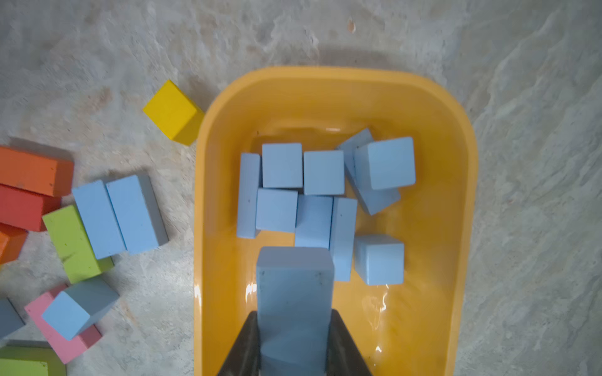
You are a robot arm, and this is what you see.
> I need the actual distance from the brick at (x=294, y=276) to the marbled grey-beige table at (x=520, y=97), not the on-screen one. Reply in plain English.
A straight line from the brick to the marbled grey-beige table would be 0.247 m long.
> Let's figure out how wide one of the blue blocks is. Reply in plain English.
Measured across, one of the blue blocks comes to 0.030 m.
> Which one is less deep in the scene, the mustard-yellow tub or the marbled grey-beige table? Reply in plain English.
Looking at the mustard-yellow tub and the marbled grey-beige table, what sits nearer the lens is the mustard-yellow tub.
